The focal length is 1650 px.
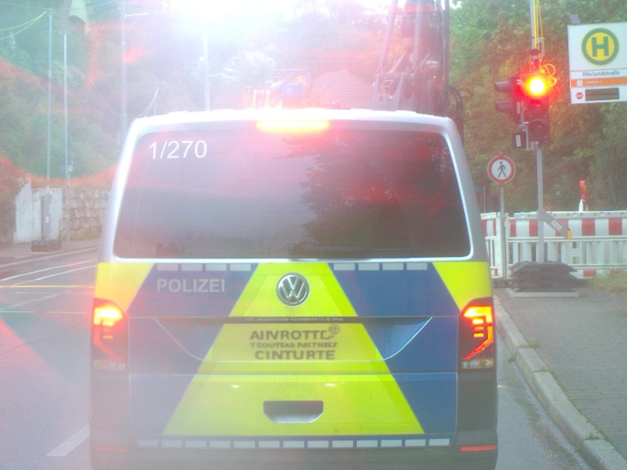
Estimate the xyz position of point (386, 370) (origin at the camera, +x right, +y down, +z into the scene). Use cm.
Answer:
(31, 57, 700)

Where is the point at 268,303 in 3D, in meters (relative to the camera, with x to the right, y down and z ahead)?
(-0.19, 0.29, 7.02)

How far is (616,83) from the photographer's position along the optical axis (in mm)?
19113

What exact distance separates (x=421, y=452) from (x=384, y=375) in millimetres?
369

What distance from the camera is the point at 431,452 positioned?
7.03 meters

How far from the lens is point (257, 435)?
6975 mm

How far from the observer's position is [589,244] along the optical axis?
24.1 m

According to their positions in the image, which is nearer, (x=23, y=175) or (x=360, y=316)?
(x=360, y=316)

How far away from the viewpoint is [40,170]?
46.5 meters

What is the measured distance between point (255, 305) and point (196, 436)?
612 mm

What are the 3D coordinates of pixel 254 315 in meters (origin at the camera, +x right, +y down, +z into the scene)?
(-0.25, 0.34, 7.00)

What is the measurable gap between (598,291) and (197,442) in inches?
673

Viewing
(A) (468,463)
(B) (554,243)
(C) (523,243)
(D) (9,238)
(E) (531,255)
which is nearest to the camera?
(A) (468,463)

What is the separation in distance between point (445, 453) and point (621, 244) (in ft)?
57.4

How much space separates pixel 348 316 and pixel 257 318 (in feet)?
1.26

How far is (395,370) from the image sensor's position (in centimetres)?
699

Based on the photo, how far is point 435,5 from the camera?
2243 inches

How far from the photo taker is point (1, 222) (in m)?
43.1

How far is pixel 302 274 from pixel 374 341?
413 millimetres

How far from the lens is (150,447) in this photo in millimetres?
7008

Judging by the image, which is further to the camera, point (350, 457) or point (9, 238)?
point (9, 238)

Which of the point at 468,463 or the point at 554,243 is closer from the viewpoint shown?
the point at 468,463

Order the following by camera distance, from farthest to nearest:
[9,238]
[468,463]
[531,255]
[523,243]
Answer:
[9,238] → [531,255] → [523,243] → [468,463]
